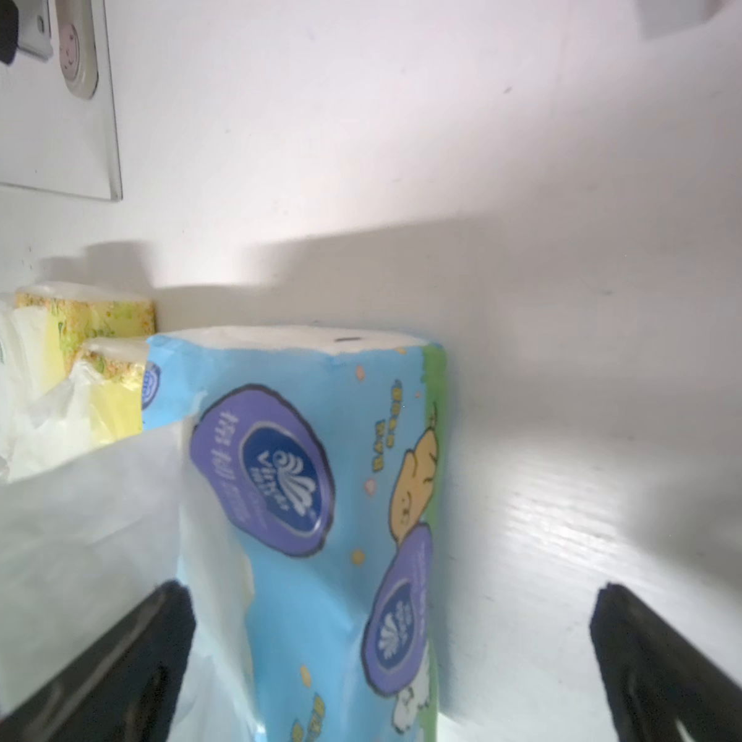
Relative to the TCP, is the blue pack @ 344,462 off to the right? No.
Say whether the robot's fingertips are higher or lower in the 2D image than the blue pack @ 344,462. Lower.
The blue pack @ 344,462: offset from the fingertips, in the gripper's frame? Left: 0.010 m, up: 0.025 m, forward: 0.016 m.
